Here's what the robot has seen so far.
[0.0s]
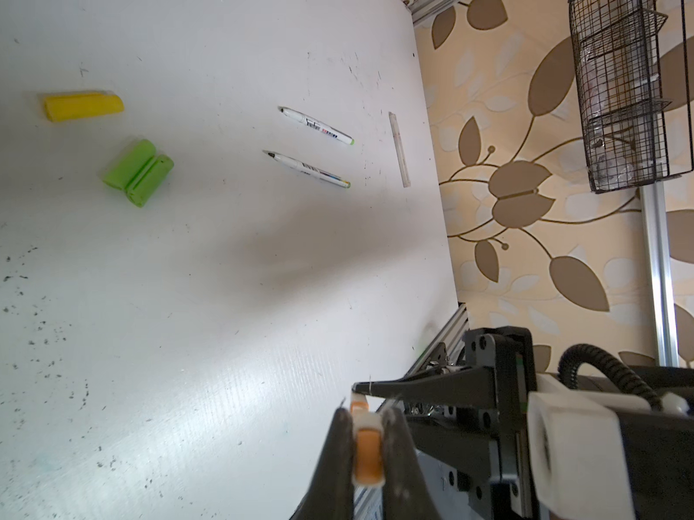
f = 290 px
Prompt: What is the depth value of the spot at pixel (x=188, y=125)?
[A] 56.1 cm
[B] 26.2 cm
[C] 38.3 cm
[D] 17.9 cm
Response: B

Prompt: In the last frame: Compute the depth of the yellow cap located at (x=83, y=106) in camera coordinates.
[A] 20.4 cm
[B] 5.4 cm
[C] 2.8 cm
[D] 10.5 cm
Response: A

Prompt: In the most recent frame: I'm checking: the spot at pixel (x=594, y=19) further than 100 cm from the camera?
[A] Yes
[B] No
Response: B

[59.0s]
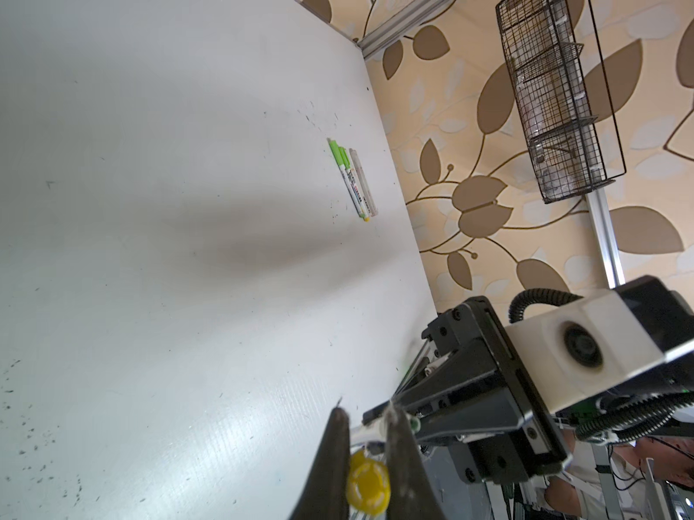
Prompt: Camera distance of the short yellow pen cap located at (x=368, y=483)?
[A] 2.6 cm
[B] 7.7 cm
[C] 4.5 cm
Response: B

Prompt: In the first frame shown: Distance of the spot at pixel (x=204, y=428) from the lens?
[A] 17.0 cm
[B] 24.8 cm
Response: B

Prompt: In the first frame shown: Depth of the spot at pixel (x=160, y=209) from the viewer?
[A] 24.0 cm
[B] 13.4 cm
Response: A

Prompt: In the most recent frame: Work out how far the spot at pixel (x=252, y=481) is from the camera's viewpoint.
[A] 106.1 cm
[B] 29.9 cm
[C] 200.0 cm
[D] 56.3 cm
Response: B

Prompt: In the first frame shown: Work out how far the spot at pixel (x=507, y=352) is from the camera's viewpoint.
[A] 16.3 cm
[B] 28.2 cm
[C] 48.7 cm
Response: A

